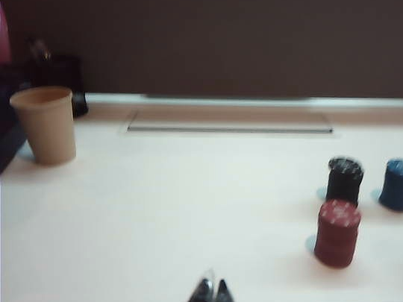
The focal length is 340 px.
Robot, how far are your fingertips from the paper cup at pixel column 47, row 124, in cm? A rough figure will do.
Around 45 cm to the paper cup at pixel column 47, row 124.
